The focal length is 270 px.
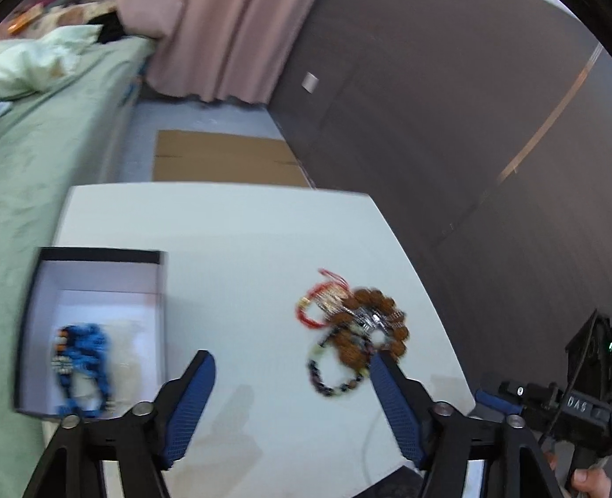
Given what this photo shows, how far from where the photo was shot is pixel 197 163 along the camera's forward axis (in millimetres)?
1046

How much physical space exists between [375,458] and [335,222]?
289 mm

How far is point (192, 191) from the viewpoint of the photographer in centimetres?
30.1

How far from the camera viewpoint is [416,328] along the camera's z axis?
306 millimetres

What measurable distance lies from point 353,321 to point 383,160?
0.75 meters

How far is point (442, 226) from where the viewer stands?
0.69 metres

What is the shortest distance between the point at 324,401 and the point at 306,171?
1.18 meters

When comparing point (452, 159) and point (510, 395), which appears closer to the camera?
point (510, 395)

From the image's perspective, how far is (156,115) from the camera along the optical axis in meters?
1.19

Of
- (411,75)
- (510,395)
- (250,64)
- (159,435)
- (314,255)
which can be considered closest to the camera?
(159,435)

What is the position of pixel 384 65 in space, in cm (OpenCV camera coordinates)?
(29.3, -68.3, 80.2)

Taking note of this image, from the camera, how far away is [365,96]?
2.964 ft

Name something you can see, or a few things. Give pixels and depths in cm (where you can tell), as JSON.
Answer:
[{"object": "blue bracelet", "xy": [83, 364]}, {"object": "white table", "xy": [218, 239], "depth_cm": 27.3}, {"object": "bed", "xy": [11, 174]}, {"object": "black box", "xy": [91, 258], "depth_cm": 15.0}]

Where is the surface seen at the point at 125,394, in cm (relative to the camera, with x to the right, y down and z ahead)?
(-13.0, 10.1, 14.2)

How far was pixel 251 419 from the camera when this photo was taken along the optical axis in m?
0.17

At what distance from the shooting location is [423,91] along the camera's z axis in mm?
688

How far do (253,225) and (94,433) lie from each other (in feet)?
0.88

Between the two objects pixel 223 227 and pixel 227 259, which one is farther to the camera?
pixel 223 227
